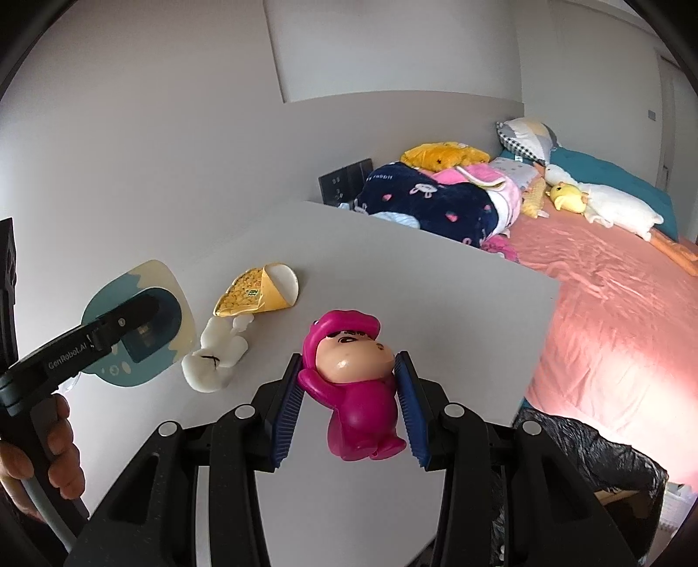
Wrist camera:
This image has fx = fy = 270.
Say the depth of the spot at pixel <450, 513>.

Around 1.6 inches

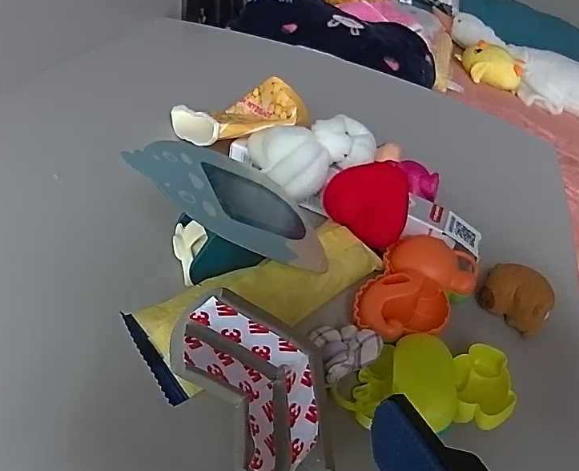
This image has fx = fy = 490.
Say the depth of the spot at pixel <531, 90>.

Around 56.3 inches

